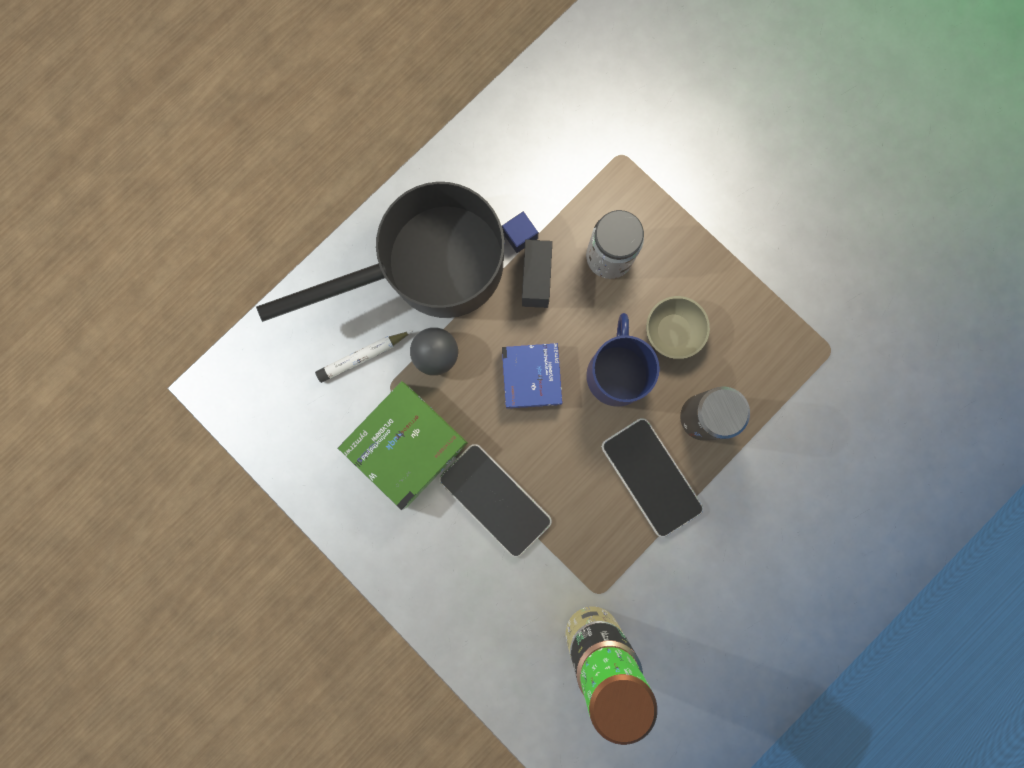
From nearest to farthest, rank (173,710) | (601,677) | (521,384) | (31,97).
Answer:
(601,677), (521,384), (173,710), (31,97)

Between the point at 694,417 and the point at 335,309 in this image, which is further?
the point at 335,309

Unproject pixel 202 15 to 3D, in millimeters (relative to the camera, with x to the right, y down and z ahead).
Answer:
(-782, -931, 2063)

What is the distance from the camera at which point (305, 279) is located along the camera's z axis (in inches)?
46.18

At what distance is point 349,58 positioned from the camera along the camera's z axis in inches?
80.66

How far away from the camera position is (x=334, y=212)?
201.3 centimetres

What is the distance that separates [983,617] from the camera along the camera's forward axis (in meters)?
0.964

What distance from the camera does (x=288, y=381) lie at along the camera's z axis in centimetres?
116.0

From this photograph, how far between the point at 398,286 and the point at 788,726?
0.812m

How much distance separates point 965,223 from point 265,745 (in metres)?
1.784

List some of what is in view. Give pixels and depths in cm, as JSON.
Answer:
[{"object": "ball", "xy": [434, 351], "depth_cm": 109.3}, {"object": "phone", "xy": [495, 500], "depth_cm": 113.2}]

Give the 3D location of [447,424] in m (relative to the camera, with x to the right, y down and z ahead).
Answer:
(-0.087, 0.055, 1.105)

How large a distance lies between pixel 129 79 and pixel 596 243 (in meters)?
1.571

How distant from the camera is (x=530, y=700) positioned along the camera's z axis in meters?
1.117

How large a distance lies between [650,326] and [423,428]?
0.346 meters

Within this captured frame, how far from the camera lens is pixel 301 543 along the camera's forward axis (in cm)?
194.2

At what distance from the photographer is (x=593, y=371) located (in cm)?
105.8

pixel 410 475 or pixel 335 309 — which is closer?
pixel 410 475
